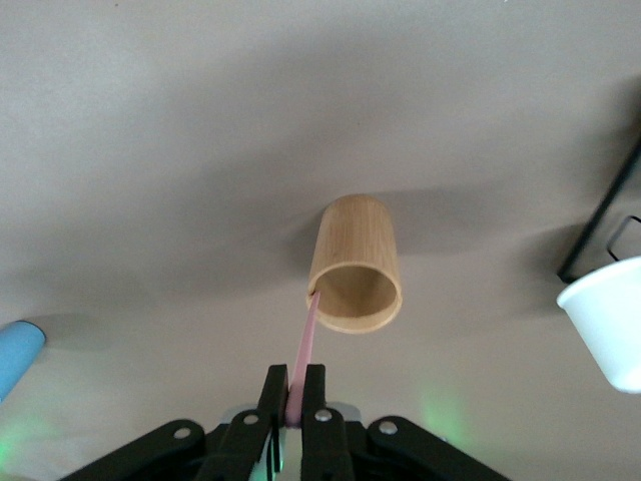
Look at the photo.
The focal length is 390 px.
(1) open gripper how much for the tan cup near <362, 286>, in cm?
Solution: 7.4
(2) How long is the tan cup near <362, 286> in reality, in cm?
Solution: 14.1
